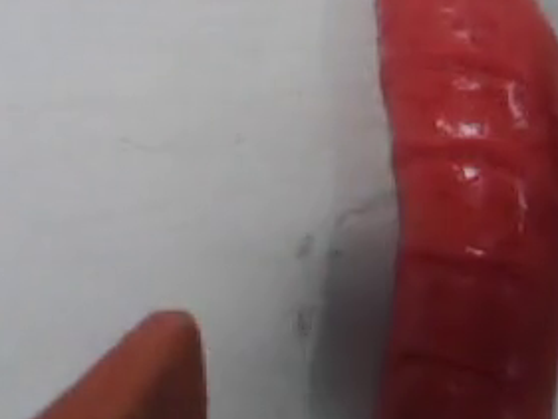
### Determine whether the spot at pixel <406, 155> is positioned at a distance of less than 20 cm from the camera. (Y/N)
Y

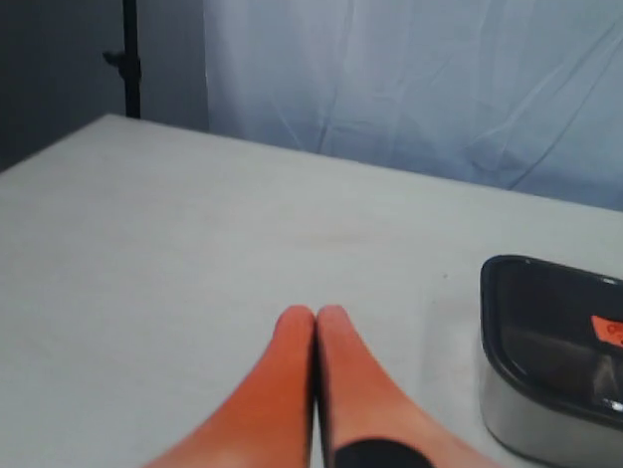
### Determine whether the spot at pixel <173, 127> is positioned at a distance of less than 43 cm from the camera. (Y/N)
N

